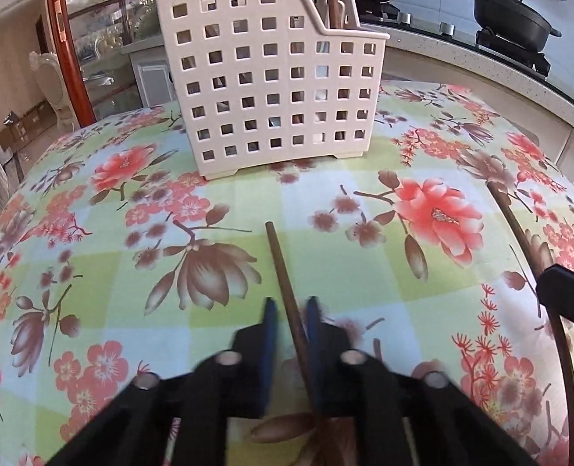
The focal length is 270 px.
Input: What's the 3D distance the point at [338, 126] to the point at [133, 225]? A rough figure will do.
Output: roughly 7 inches
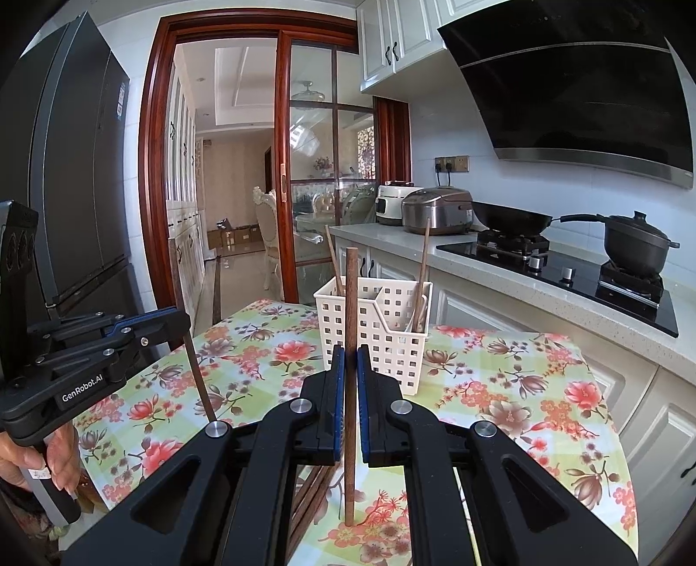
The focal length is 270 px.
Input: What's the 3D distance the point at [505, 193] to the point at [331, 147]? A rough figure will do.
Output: roughly 41 inches
